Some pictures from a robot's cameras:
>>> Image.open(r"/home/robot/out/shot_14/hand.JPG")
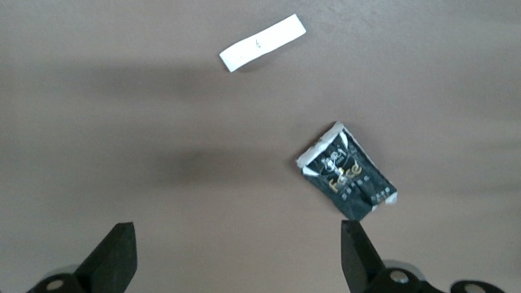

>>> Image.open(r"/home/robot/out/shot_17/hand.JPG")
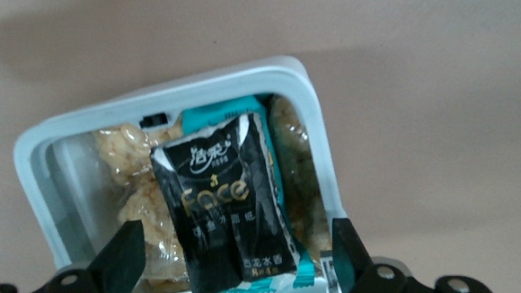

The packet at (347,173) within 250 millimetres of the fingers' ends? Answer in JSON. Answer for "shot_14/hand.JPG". {"estimate": true}
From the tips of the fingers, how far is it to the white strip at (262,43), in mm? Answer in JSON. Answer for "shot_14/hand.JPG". {"estimate_mm": 166}
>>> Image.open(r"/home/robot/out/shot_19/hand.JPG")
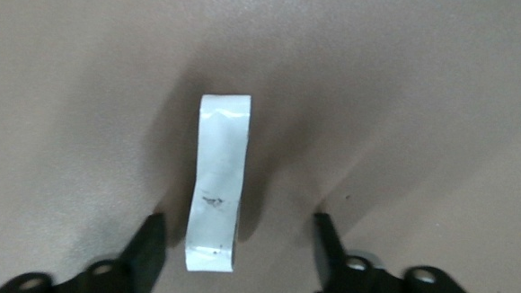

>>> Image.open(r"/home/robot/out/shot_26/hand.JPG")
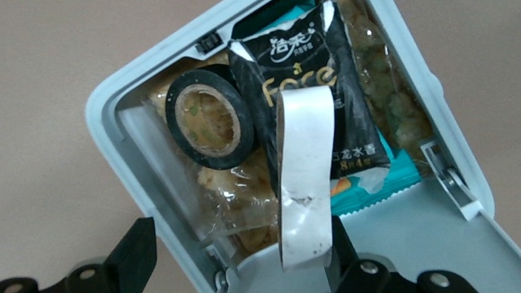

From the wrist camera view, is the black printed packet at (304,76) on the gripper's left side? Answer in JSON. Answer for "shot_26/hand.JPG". {"estimate": false}
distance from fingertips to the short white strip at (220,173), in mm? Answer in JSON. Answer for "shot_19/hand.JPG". {"estimate_mm": 46}
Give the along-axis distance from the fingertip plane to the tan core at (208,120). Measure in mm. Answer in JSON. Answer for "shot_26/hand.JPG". {"estimate_mm": 23}
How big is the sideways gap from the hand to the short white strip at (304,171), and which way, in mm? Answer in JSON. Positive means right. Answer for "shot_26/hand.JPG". {"right_mm": 26}
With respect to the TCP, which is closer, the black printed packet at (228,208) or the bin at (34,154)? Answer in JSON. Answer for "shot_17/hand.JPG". {"estimate": "black printed packet"}
